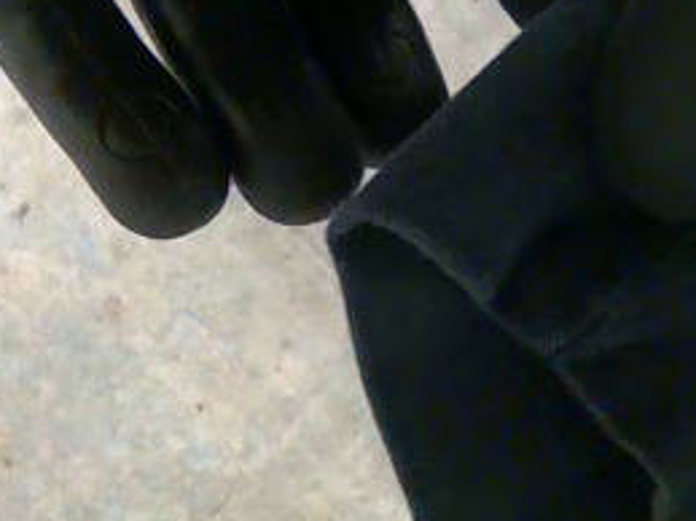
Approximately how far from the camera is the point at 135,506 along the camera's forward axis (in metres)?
0.68

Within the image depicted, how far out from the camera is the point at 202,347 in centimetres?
69.8

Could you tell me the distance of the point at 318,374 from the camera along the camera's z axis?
2.326 ft

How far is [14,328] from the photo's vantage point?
679 mm

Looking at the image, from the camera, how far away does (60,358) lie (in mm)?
683

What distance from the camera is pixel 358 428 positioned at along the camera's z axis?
0.71 meters

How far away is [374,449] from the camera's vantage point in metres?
0.71

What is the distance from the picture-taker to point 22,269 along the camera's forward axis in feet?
2.24
